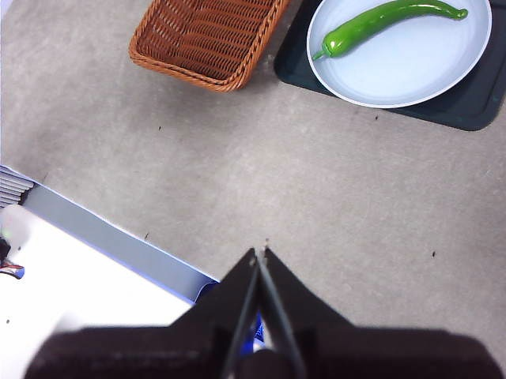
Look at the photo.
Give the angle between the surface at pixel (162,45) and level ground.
approx. 70°
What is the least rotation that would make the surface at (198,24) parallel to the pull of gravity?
approx. 89°
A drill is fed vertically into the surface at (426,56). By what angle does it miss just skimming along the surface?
approx. 88°
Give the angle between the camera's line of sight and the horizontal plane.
approx. 65°
